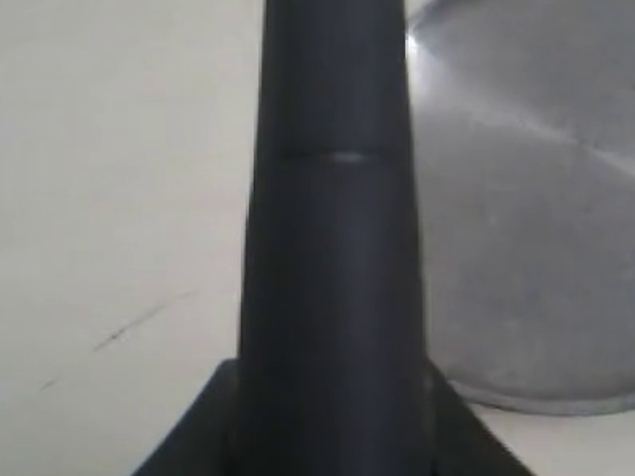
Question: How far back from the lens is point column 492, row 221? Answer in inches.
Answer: Approximately 12 in

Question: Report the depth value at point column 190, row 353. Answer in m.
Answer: Approximately 0.37 m

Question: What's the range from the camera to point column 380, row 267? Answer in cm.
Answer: Approximately 9 cm

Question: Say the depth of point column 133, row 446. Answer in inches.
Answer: Approximately 14 in

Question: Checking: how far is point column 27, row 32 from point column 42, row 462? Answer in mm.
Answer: Approximately 395 mm

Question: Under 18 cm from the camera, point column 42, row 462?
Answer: No

